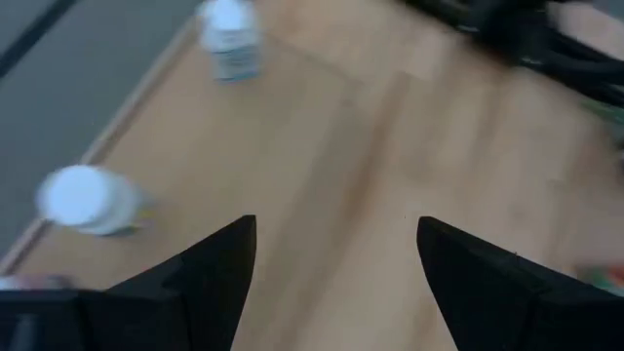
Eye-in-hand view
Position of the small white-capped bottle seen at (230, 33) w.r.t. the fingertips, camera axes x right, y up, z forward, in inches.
(-3.4, 6.0, 7.1)

